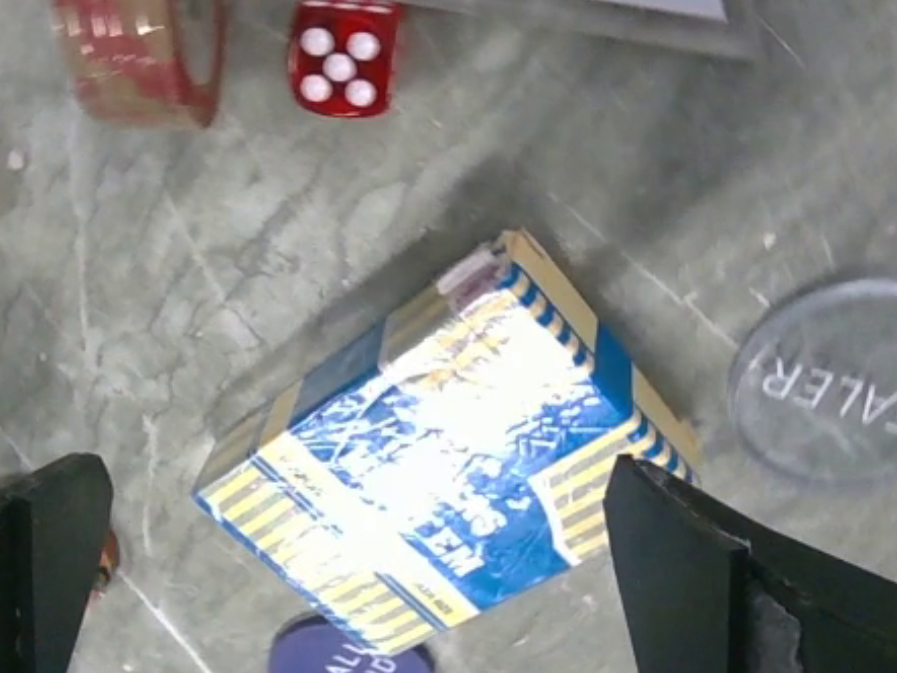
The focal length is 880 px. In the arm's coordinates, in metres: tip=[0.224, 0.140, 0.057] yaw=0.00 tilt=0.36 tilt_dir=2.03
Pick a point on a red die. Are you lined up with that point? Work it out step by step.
Red die: pixel (341, 23)
Going straight down, the gripper lands at: (387, 385)
Error right in the picture ~ -0.008 m
Error up in the picture ~ 0.066 m
Picture right, in the arm's axes = (cos(yaw), sin(yaw)) = (cos(0.00), sin(0.00)) = (1.000, 0.000)
Picture up, in the arm's axes = (-sin(yaw), cos(yaw)) = (0.000, 1.000)
Move = error right * picture right + error up * picture up = -0.008 * (1.000, 0.000) + 0.066 * (0.000, 1.000) = (-0.008, 0.066) m
Target = tip + move = (0.224, 0.140) + (-0.008, 0.066) = (0.216, 0.206) m
Distance to move = sqrt((-0.008)**2 + 0.066**2) = 0.066 m
Lined up (within 0.02 m)? 0.066 >= 0.02, so no
